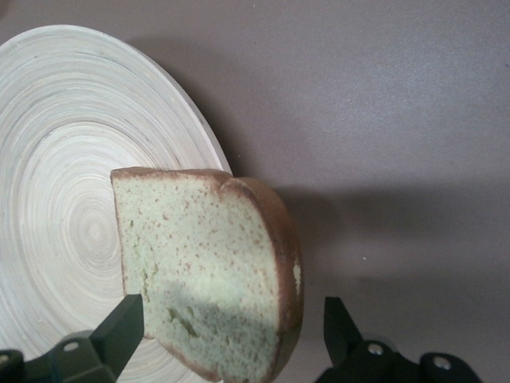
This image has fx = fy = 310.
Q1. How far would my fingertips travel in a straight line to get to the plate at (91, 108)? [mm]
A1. About 170 mm straight-line.

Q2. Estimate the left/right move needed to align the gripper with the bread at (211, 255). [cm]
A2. I'd say 1.1 cm left.

